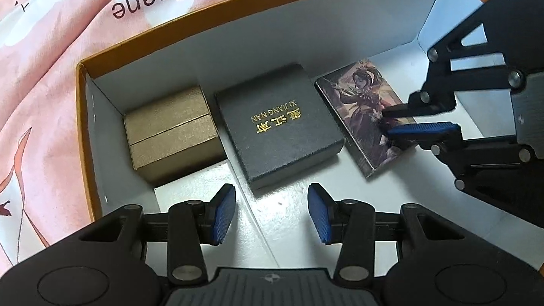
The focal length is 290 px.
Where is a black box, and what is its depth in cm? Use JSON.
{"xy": [278, 127], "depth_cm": 18.5}
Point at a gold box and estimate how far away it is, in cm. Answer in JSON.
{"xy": [172, 131], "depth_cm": 17.6}
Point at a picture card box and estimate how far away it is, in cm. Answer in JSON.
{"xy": [362, 116], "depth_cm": 20.0}
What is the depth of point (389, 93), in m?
0.210
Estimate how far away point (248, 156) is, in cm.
18.1
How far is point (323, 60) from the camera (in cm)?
22.9
